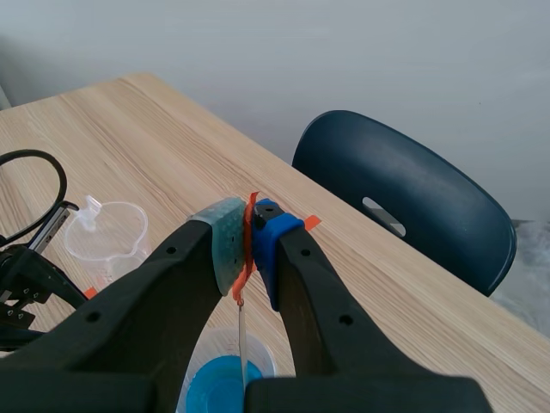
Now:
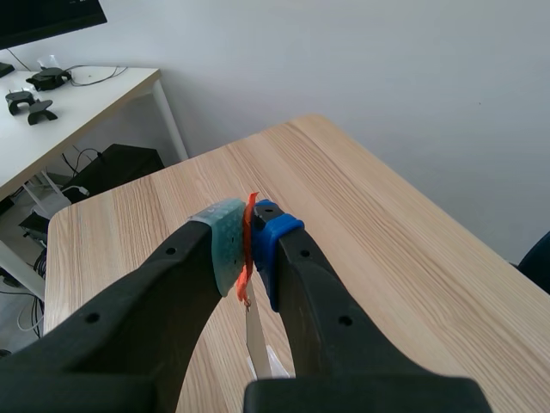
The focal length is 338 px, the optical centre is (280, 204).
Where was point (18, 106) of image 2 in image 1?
out of view
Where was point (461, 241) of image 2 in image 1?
[249, 147]
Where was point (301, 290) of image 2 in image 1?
on the gripper
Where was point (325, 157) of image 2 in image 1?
[153, 102]
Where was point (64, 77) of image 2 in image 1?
out of view
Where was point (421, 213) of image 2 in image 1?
[224, 133]
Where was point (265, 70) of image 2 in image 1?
[100, 39]
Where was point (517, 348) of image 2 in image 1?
[275, 197]
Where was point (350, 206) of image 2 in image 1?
[171, 133]
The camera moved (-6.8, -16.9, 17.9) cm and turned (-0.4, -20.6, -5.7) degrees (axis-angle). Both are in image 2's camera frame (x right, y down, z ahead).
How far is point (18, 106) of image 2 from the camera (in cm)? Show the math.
Match in image 1: out of view, so can't triangulate
Estimated depth ≈ 102.2 cm
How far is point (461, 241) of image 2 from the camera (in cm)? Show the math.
Match in image 1: (249, 147)
Lens distortion: small
Corrected for the turn = (249, 147) rotated by (0.4, 20.6, 5.7) degrees = (379, 146)
Parallax in y = 146 - 241 = -95 px
Pixels from centre = 146 - 204 = -58 px
Depth = (focal length · move down - pixels from centre · move ahead) / parallax = (338 · (-16.9) - (-58) · 17.9) / (-95) = (-5712.2 - (-1038.2)) / (-95) = -4674 / (-95) = 49.2 cm
